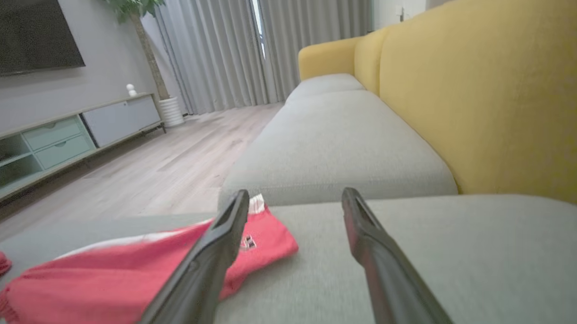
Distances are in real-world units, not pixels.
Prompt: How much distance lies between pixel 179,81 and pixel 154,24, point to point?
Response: roughly 78.4 centimeters

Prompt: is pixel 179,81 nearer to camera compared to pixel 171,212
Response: nope

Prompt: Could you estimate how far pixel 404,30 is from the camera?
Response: roughly 93.9 centimeters

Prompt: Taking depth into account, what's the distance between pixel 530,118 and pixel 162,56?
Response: roughly 400.0 centimeters

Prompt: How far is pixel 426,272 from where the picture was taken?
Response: roughly 21.9 centimeters

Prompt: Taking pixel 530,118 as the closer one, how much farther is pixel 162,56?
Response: roughly 304.4 centimeters

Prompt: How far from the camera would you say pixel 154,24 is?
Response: roughly 330.7 centimeters

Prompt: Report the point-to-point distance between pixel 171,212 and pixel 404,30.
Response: roughly 131.0 centimeters

